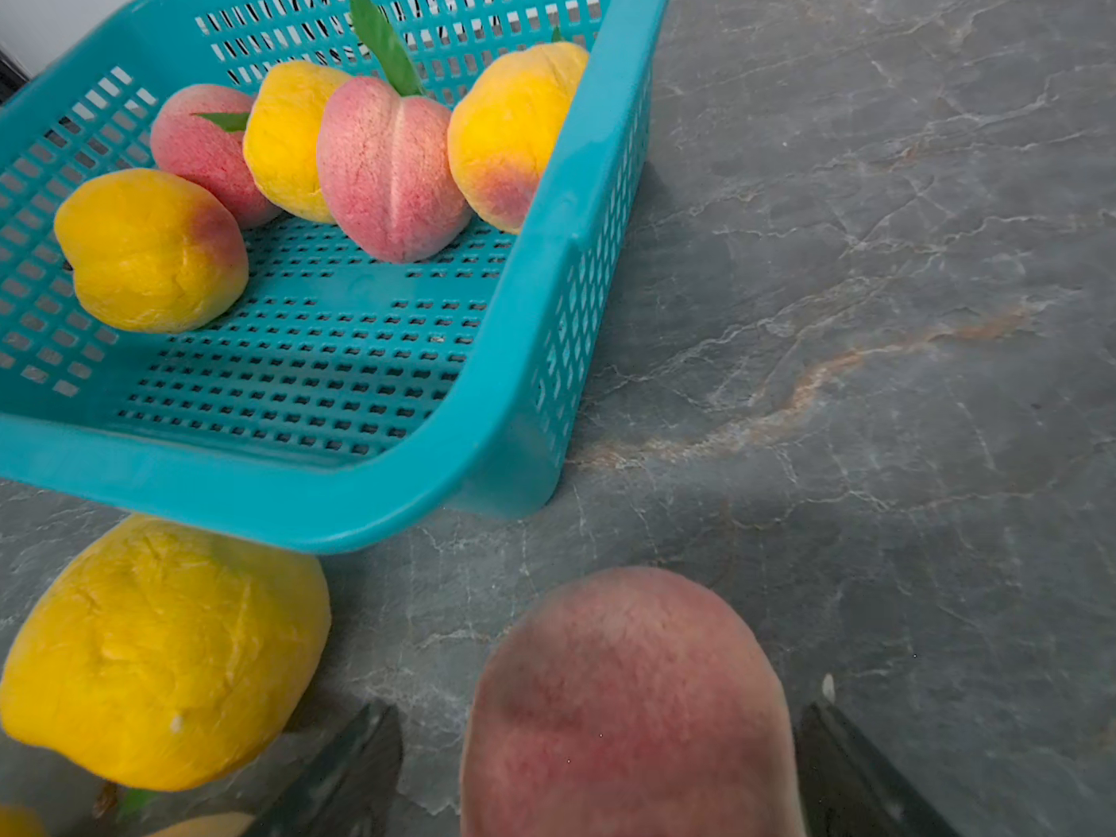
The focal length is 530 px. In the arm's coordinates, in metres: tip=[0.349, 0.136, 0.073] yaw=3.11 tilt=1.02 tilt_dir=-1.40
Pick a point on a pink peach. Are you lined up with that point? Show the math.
Pink peach: pixel (628, 660)
Spot straight below the gripper: (632, 676)
Offset right in the image ~ 0.000 m
Offset up in the image ~ 0.002 m
Image right, in the arm's axes = (cos(yaw), sin(yaw)) = (cos(3.11), sin(3.11)) = (-1.000, 0.032)
Image up, in the arm's axes = (-sin(yaw), cos(yaw)) = (-0.032, -1.000)
Move = offset right * image right + offset up * image up = 0.000 * (-1.000, 0.032) + 0.002 * (-0.032, -1.000) = (0.000, -0.002) m
New position = tip + move = (0.349, 0.136) + (0.000, -0.002) = (0.349, 0.134) m
Length of the move = sqrt(0.000**2 + (-0.002)**2) = 0.002 m
Lined up (within 0.02 m)? 0.002 < 0.02, so yes
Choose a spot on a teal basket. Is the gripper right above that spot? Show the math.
Teal basket: pixel (181, 470)
Spot straight below the gripper: (632, 676)
Offset right in the image ~ -0.078 m
Offset up in the image ~ 0.031 m
Image right, in the arm's axes = (cos(yaw), sin(yaw)) = (cos(3.11), sin(3.11)) = (-1.000, 0.032)
Image up, in the arm's axes = (-sin(yaw), cos(yaw)) = (-0.032, -1.000)
Move = offset right * image right + offset up * image up = -0.078 * (-1.000, 0.032) + 0.031 * (-0.032, -1.000) = (0.077, -0.033) m
New position = tip + move = (0.349, 0.136) + (0.077, -0.033) = (0.426, 0.103) m
Length of the move = sqrt(0.077**2 + (-0.033)**2) = 0.084 m
Lined up (within 0.02 m)? 0.084 >= 0.02, so no
